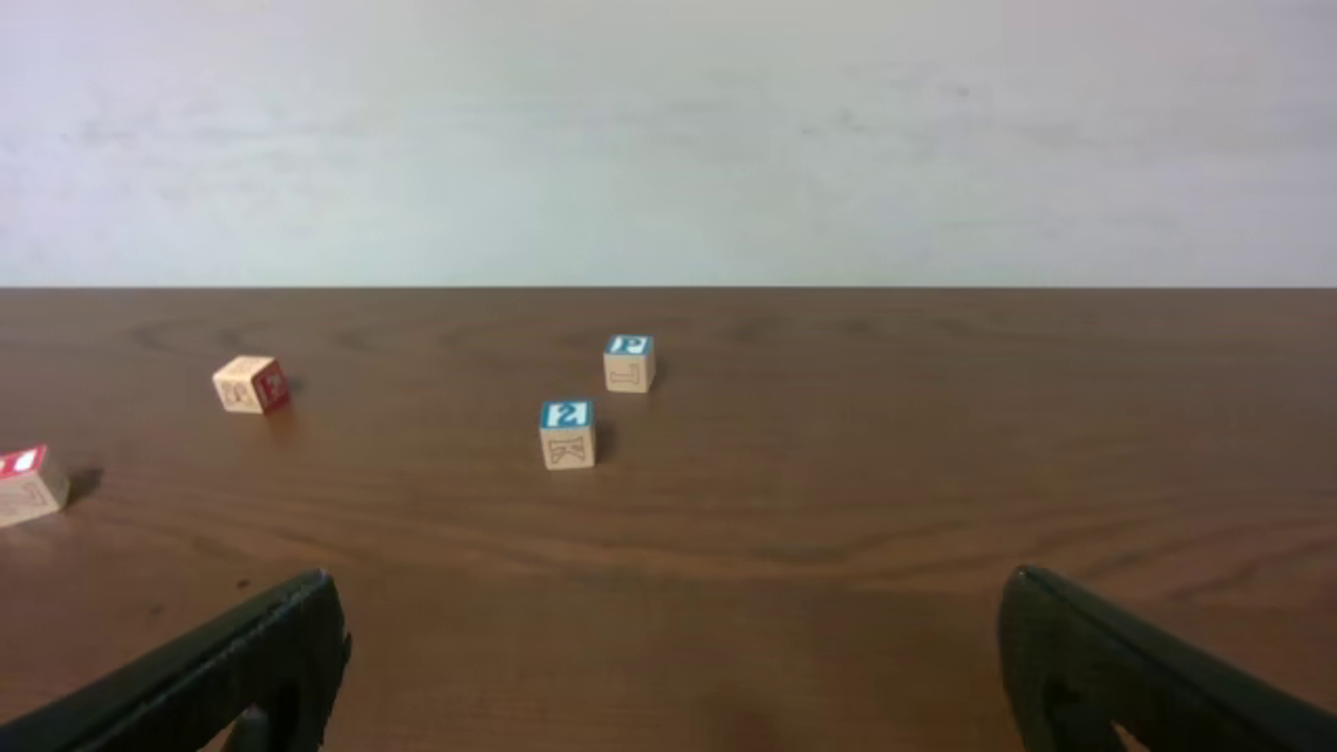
Operator: Quick check: width of the block @ (569, 416) in millimeters? Digits only.
Robot: 30
